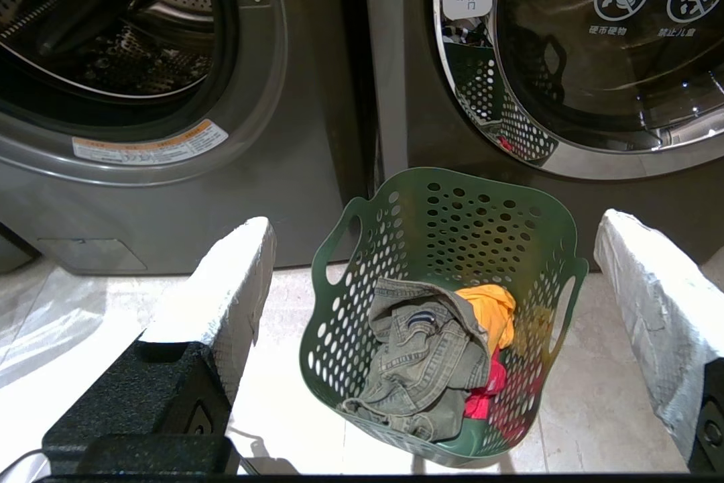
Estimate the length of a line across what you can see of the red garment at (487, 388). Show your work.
Physical size ~ 10.9 cm
Edges: (471, 418), (501, 364)
Size in pixels = sqrt((501 - 471)**2 + (418 - 364)**2) = 62 px
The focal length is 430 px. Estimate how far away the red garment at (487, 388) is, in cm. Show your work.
Distance from the camera = focal length * physical size / size in pixels = 430 * 10.9 / 62 = 75.6 cm
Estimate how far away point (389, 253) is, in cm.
73.5
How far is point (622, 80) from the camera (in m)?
0.545
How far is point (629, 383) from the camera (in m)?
0.777
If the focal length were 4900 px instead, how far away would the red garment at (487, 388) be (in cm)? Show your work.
Distance from the camera = focal length * physical size / size in pixels = 4900 * 10.9 / 62 = 861.5 cm
